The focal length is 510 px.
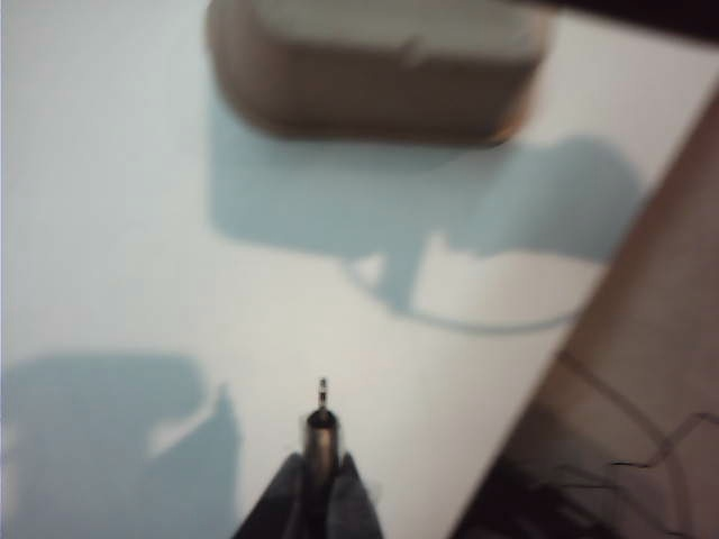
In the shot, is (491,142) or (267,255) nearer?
(267,255)

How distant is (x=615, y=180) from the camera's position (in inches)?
12.36

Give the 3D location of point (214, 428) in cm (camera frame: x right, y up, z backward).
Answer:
(-7.3, -7.4, -24.0)

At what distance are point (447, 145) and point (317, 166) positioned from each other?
77 mm

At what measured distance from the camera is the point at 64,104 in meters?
0.248

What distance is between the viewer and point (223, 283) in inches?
9.93

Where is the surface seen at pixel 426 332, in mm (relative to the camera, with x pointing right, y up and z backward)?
(31, -33, -273)

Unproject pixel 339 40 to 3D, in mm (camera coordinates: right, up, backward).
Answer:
(-13, 104, -231)

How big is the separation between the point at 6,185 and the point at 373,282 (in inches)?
7.07

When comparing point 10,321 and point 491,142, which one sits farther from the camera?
point 491,142

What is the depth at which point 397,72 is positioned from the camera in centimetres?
24.6

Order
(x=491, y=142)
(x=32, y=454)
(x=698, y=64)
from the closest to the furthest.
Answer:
(x=32, y=454), (x=491, y=142), (x=698, y=64)

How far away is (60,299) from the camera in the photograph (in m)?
0.234

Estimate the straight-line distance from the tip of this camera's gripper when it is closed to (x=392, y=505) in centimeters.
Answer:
17.8

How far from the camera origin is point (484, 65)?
251 millimetres

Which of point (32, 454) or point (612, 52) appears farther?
point (612, 52)

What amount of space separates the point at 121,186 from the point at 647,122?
31.1 cm

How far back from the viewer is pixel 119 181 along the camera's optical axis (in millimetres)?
249

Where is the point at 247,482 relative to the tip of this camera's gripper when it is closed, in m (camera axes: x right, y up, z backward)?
(-0.047, -0.061, -0.144)

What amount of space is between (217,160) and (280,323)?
90 mm

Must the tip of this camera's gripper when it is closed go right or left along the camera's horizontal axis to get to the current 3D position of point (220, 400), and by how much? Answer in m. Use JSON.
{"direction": "left", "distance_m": 0.061}

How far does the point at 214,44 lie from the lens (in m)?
0.259

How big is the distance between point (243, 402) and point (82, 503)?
78 millimetres

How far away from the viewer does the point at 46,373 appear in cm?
22.7

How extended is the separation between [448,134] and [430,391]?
14.4 centimetres

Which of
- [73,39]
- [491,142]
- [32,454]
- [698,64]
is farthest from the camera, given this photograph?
[698,64]

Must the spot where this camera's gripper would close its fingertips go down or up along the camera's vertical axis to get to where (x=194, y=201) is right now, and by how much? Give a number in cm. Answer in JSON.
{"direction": "up", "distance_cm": 7.3}
